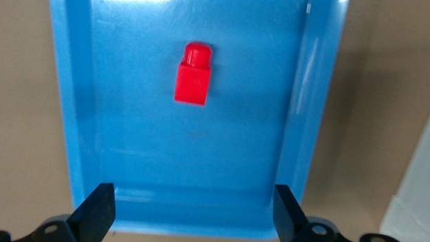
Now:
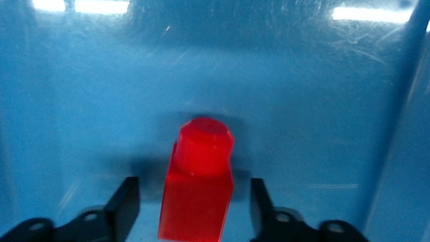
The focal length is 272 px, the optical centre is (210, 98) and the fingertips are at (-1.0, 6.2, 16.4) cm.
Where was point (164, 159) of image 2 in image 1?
[176, 66]
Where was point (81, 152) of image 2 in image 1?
[133, 63]
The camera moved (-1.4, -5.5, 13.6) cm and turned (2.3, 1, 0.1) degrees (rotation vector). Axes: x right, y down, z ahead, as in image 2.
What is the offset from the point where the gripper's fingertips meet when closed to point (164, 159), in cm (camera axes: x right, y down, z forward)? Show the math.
In image 1: (176, 66)
Lens distortion: small
With the camera's turn undone = (176, 66) rotated by (-2.3, -1, -0.1) degrees = (171, 77)
Disparity in y = 77 - 159 = -82 px
Pixels from centre = 77 - 98 = -21 px
Depth = (focal length * move down - pixels from centre * move ahead) / disparity = (272 * (-5.5) - (-21) * 13.6) / (-82) = (-1496 - (-285.6)) / (-82) = -1210.4 / (-82) = 14.8 cm
Right of the camera = (x - centre x) * depth / focal length = (164 - 210) * 14.8 / 272 = -2.5 cm
Down from the camera = (y - centre y) * depth / focal length = (159 - 98) * 14.8 / 272 = 3.3 cm
From the fingertips = (right, down, depth) - fingertips = (-2.5, 3.3, 14.8) - (-1.0, 6.2, 16.4) = (-1.5, -2.9, -1.6) cm
Between the fingers? no
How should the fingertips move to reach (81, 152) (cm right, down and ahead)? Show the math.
In image 1: (133, 63)
Lens distortion: small
With the camera's turn undone = (133, 63) rotated by (-2.3, -1, -0.1) degrees = (128, 74)
Disparity in y = 74 - 152 = -78 px
Pixels from centre = 74 - 98 = -24 px
Depth = (focal length * move down - pixels from centre * move ahead) / disparity = (272 * (-5.5) - (-24) * 13.6) / (-78) = (-1496 - (-326.4)) / (-78) = -1169.6 / (-78) = 15.0 cm
Right of the camera = (x - centre x) * depth / focal length = (81 - 210) * 15.0 / 272 = -7.1 cm
Down from the camera = (y - centre y) * depth / focal length = (152 - 98) * 15.0 / 272 = 3.0 cm
From the fingertips = (right, down, depth) - fingertips = (-7.1, 3.0, 15.0) - (-1.0, 6.2, 16.4) = (-6.1, -3.2, -1.4) cm
Between the fingers? no
